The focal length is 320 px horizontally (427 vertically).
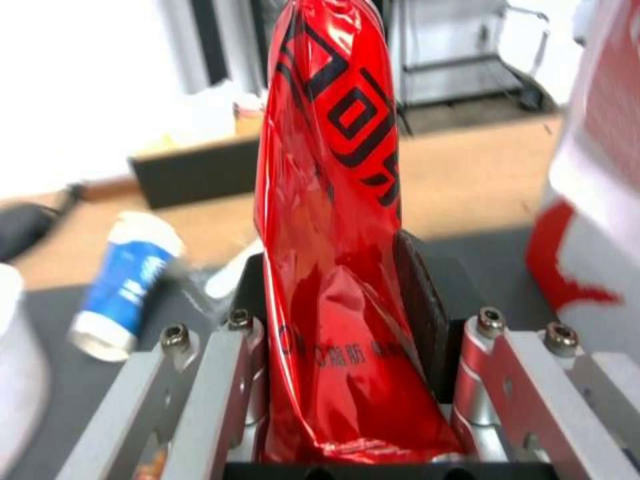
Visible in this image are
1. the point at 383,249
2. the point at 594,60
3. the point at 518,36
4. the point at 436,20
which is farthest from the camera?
the point at 436,20

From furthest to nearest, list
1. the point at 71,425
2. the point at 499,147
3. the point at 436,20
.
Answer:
the point at 436,20 → the point at 499,147 → the point at 71,425

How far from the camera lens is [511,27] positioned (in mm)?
1582

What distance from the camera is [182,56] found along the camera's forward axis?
0.681 metres

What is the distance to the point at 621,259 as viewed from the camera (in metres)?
0.217

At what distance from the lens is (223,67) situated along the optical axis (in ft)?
2.253

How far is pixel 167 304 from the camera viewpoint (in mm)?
410

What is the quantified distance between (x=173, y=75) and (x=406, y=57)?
2065mm

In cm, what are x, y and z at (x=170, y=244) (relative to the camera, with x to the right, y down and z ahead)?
(-18.0, 0.3, 38.2)

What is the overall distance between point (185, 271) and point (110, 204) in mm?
291

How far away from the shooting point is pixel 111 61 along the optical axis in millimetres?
519

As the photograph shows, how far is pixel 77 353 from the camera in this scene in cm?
38.0

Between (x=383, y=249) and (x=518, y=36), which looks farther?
(x=518, y=36)

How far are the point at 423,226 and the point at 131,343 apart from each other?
0.371 metres

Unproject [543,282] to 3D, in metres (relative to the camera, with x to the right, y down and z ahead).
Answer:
(0.225, 0.032, 0.325)

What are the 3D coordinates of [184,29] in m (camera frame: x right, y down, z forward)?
(-0.293, -0.339, 0.684)

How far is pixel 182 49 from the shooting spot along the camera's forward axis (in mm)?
681

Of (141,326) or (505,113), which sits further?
(505,113)

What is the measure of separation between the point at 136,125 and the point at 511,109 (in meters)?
2.507

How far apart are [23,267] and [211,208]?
0.984 ft

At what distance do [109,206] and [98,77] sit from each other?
0.571ft

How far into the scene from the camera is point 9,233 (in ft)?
1.779

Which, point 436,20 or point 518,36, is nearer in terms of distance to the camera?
point 518,36
